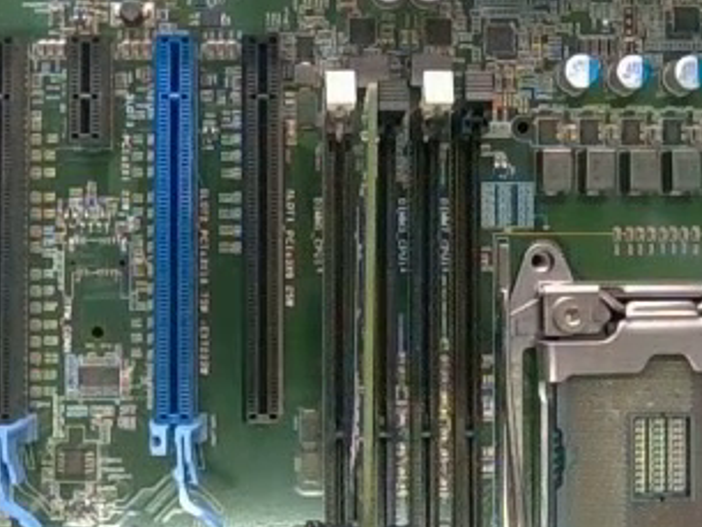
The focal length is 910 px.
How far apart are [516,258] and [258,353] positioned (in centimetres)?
6.7

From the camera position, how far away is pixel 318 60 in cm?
21.9

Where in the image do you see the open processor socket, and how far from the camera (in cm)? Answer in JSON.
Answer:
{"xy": [666, 452], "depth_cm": 22.4}

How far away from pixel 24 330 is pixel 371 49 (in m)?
0.108

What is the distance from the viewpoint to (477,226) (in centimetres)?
22.1

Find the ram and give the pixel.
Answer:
(369, 302)

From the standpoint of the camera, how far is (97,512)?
21.9cm

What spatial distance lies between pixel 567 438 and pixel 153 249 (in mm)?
109

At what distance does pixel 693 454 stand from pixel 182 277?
5.13 inches

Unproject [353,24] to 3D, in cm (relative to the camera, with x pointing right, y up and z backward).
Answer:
(0.0, 5.9, -21.9)

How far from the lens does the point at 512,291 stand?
0.222 meters

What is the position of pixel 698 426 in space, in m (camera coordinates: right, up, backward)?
(0.084, -0.039, -0.224)

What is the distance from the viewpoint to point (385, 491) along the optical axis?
221mm

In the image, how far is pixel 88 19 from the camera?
216mm

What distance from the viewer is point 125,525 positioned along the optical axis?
0.220 meters

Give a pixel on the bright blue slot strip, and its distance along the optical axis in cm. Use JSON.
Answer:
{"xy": [171, 228], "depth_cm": 21.2}

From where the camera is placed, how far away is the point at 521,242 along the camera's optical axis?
223 millimetres
